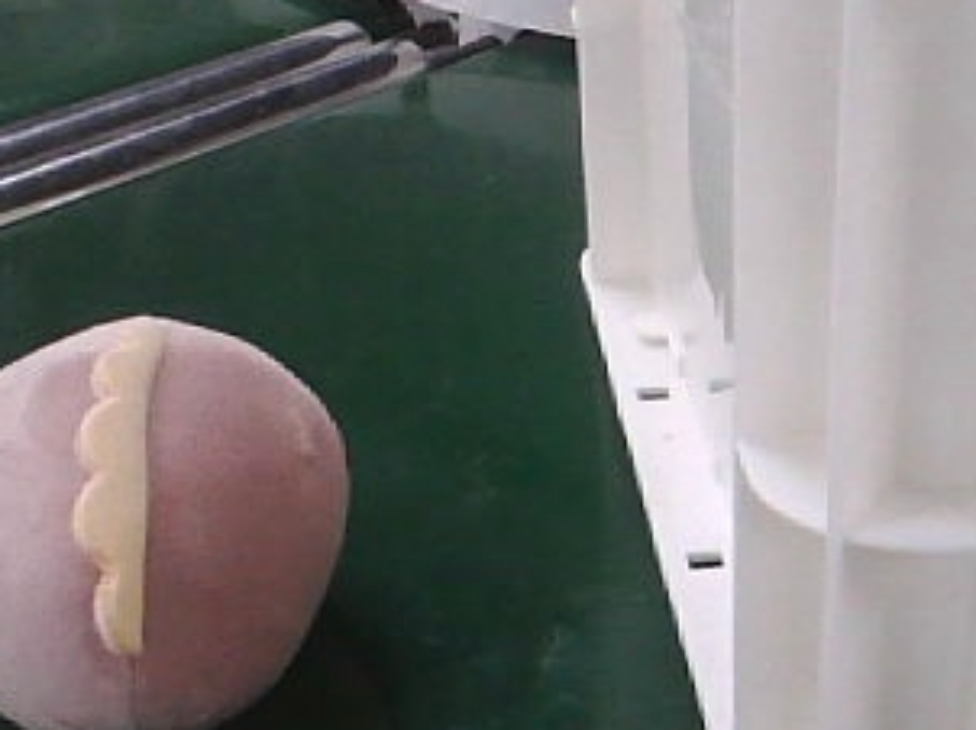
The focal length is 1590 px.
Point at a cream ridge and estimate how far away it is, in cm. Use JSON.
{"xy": [127, 528], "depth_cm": 26.5}
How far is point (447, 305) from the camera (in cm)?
48.7
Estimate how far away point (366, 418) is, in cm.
43.0
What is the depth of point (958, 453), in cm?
21.0
